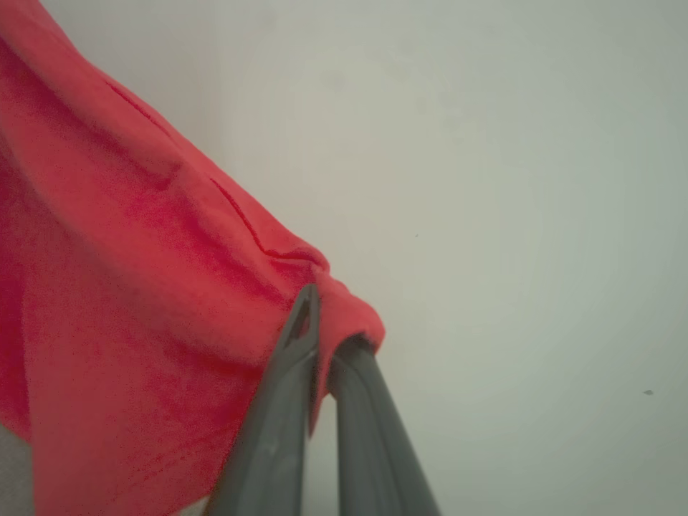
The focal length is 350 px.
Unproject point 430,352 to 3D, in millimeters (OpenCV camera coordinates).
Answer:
(87, 94, 346)

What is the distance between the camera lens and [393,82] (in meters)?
0.294

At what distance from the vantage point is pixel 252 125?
0.343 meters

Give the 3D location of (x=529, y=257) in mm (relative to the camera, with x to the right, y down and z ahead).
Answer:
(156, 0, 297)

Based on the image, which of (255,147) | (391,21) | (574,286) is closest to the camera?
(391,21)

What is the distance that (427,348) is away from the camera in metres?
0.346

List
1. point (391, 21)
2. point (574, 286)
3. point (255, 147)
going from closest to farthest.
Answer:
point (391, 21) → point (574, 286) → point (255, 147)

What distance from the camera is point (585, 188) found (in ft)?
0.931

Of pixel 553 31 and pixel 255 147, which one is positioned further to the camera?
pixel 255 147

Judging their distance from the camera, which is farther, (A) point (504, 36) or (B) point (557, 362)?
(B) point (557, 362)

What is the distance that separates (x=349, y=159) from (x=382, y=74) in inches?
2.86

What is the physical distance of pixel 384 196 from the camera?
32.3cm

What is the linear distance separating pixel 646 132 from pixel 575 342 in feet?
0.589

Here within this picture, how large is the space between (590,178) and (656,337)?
0.444 feet

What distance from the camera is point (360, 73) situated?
11.96 inches

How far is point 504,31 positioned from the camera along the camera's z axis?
0.899 feet

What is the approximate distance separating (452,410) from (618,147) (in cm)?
27.7

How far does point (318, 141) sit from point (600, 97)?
231mm

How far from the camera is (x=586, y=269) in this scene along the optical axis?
0.946 feet

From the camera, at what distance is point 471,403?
13.79 inches

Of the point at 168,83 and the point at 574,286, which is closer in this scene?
the point at 574,286

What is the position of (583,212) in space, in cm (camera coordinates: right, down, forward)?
(19.2, -3.7, 28.5)

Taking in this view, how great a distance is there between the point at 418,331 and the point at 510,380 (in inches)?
4.02
